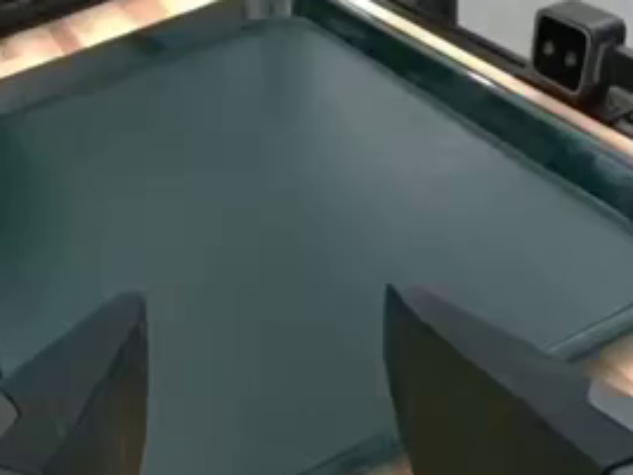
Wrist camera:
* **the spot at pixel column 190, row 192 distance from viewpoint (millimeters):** 475
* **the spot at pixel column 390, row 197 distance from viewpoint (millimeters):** 450
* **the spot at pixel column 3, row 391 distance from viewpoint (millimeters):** 70
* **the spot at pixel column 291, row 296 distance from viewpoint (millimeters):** 396
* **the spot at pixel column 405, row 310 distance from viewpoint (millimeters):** 104
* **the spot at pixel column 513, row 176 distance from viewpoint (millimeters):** 455
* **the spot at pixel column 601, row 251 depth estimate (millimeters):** 401
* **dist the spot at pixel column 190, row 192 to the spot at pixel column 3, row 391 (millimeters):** 410
